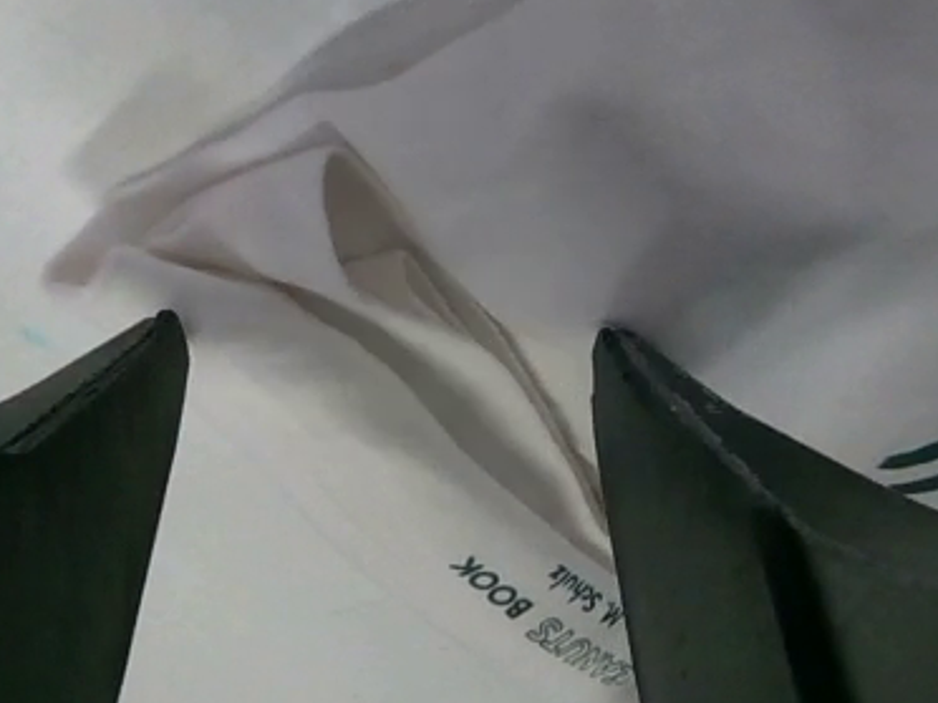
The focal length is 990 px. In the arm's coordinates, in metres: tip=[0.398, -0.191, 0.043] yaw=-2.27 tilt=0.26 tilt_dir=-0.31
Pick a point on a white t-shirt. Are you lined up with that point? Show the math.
White t-shirt: at (878, 139)
Going straight down, the gripper lands at: (406, 243)
Offset right in the image ≈ 0.067 m
Offset up in the image ≈ 0.033 m
Image right, in the arm's axes = (cos(yaw), sin(yaw)) = (cos(-2.27), sin(-2.27)) = (-0.644, -0.765)
Image up, in the arm's axes = (-sin(yaw), cos(yaw)) = (0.765, -0.644)
Move = offset right × image right + offset up × image up = 0.067 × (-0.644, -0.765) + 0.033 × (0.765, -0.644) = (-0.018, -0.073) m
New position = tip + move = (0.398, -0.191) + (-0.018, -0.073) = (0.380, -0.264) m
Length of the move = √((-0.018)² + (-0.073)²) = 0.075 m
Lined up (within 0.02 m)? 0.075 ≥ 0.02, so no
